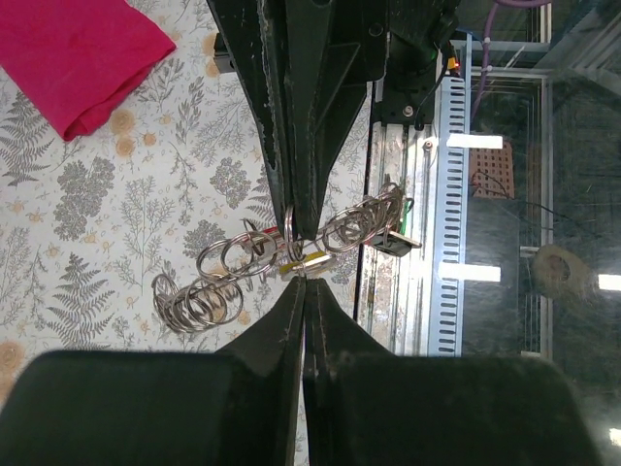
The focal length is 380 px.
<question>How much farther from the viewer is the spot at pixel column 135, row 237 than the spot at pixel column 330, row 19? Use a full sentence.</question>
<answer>Relative to the camera, the spot at pixel column 135, row 237 is deeper than the spot at pixel column 330, row 19 by 16.3 inches.</answer>
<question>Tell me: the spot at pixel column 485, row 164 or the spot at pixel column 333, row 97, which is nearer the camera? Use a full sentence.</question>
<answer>The spot at pixel column 485, row 164 and the spot at pixel column 333, row 97 differ in depth, and the closer of them is the spot at pixel column 333, row 97.</answer>
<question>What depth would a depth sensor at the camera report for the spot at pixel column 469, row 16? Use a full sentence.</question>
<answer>The spot at pixel column 469, row 16 has a depth from the camera of 21.2 inches.</answer>
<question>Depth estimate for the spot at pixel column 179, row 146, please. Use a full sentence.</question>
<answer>The depth of the spot at pixel column 179, row 146 is 21.4 inches.</answer>
